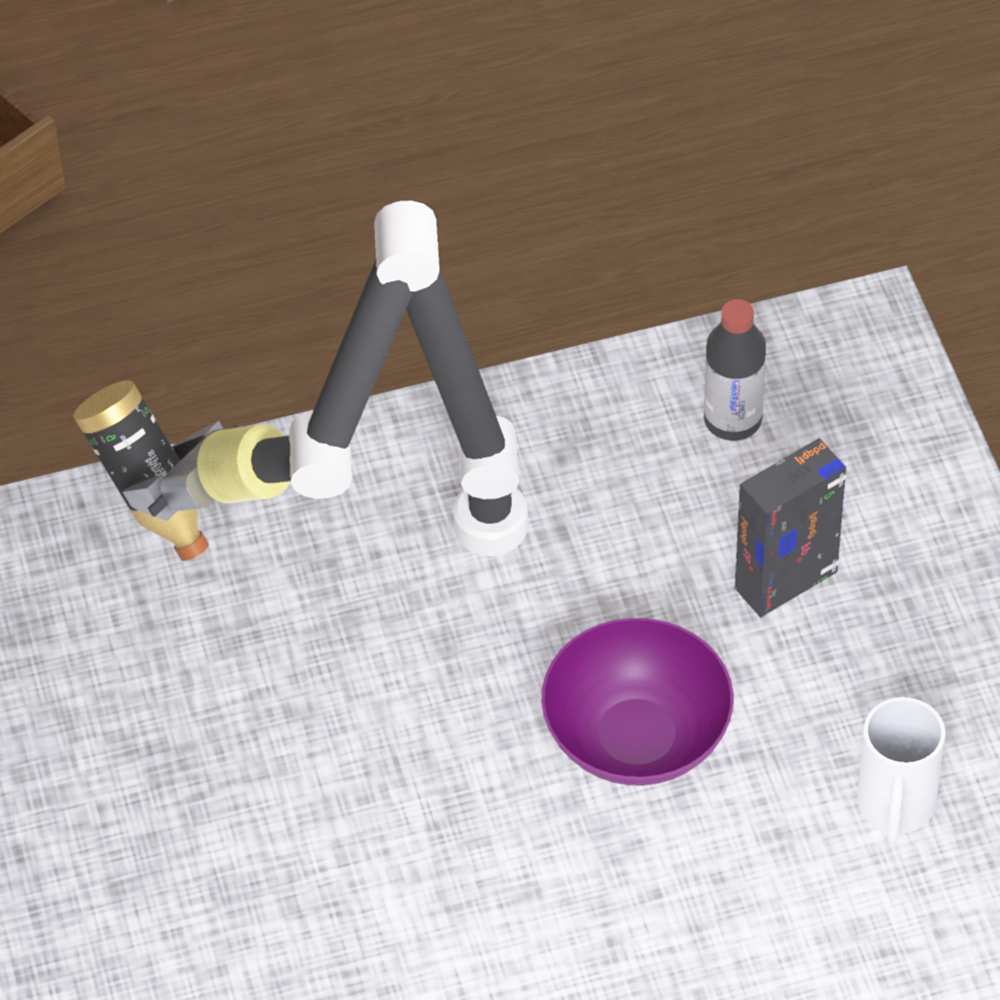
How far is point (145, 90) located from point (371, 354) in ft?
6.074

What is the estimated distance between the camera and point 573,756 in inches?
141.83

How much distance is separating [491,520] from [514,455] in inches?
3.47

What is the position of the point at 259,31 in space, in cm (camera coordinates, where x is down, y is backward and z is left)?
(-61.3, -532.5, 31.4)

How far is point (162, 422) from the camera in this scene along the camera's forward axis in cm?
495.6

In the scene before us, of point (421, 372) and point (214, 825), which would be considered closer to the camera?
point (214, 825)

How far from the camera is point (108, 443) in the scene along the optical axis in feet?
12.070

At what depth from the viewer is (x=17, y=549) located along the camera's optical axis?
381.9cm

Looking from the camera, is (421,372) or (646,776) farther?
(421,372)

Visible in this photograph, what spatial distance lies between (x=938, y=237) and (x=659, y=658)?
5.023 ft

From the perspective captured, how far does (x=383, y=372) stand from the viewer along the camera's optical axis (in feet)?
16.384

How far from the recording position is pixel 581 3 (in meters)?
5.343

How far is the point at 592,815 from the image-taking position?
143.19 inches

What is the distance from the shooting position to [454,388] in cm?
361.0

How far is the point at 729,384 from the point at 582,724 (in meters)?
0.362

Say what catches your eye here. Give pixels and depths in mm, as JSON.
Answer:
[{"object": "bottle", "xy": [137, 457], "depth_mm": 3684}]

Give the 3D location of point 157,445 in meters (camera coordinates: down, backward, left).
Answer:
(-0.049, -3.694, 0.311)
